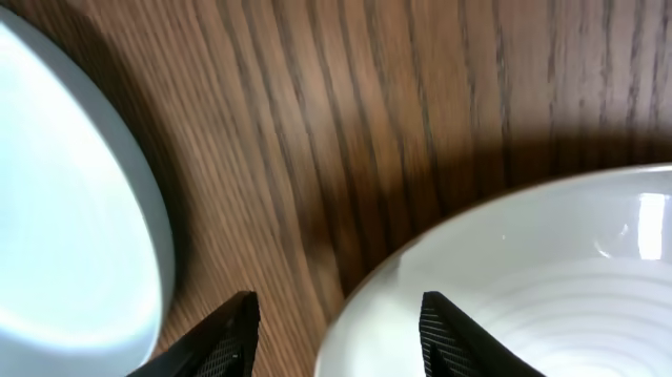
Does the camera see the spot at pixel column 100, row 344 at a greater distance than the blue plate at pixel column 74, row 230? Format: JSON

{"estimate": true}

